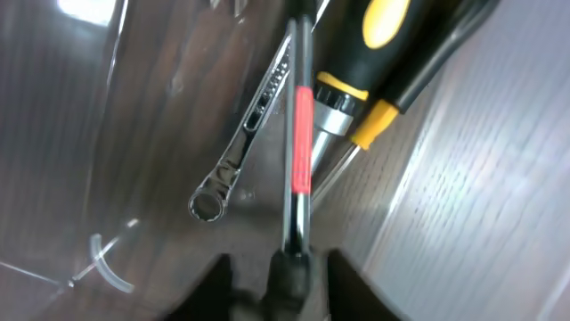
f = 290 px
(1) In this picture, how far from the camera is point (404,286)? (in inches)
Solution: Its depth is about 6.5 in.
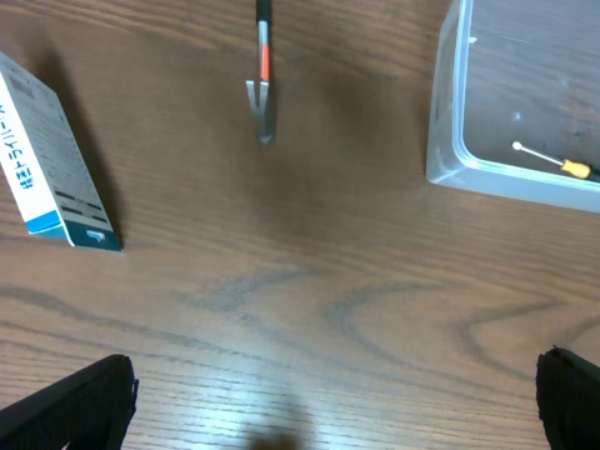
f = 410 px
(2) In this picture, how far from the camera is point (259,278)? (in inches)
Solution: Its depth is about 13.3 in.
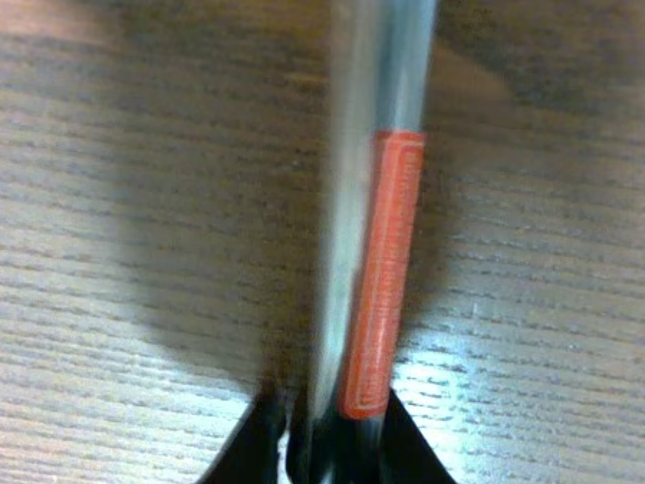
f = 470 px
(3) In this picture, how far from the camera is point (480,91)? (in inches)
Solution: Its depth is about 2.8 in.
